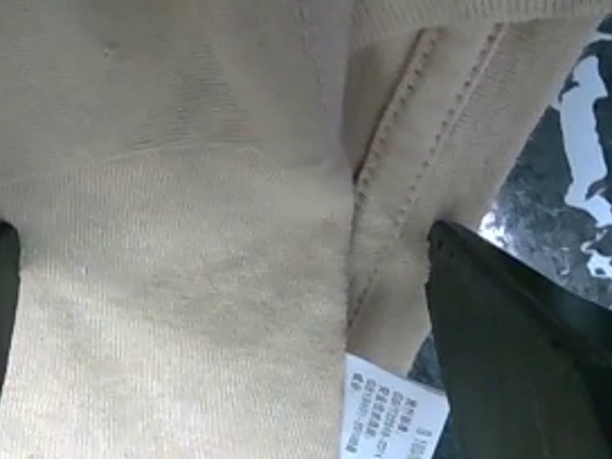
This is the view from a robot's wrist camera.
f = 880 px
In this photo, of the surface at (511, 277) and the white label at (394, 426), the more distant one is the white label at (394, 426).
